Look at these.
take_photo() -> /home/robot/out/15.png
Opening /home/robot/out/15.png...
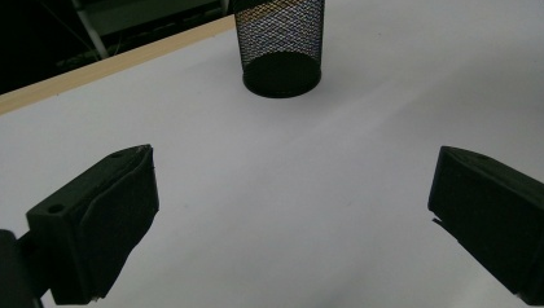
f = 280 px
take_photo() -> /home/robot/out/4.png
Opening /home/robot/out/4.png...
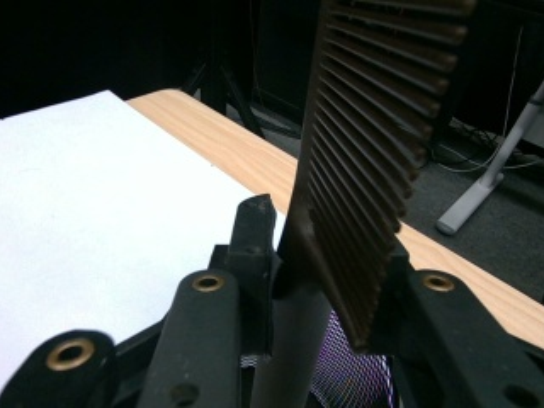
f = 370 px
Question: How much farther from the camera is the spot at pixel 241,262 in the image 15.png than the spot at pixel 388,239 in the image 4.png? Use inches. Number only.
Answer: 4.0

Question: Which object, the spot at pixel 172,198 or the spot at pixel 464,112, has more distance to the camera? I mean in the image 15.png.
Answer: spot at pixel 464,112

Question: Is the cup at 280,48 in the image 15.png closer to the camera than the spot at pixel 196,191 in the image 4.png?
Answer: Yep

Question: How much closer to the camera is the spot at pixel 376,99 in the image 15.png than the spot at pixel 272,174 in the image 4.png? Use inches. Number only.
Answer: 5.0

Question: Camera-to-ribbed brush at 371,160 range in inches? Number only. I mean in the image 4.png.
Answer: 2.6

